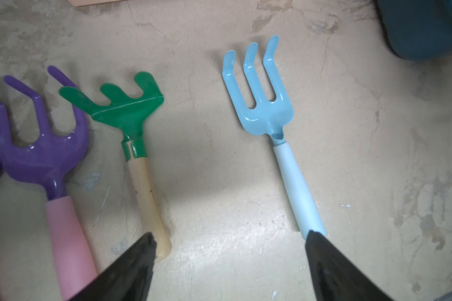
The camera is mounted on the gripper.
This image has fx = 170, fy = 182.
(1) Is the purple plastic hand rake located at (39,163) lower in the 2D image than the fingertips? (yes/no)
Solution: No
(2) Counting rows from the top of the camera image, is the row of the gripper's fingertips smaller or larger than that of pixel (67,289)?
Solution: Smaller
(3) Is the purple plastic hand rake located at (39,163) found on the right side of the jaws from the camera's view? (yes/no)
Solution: No
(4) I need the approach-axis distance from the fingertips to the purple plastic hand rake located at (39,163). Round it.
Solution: 7cm
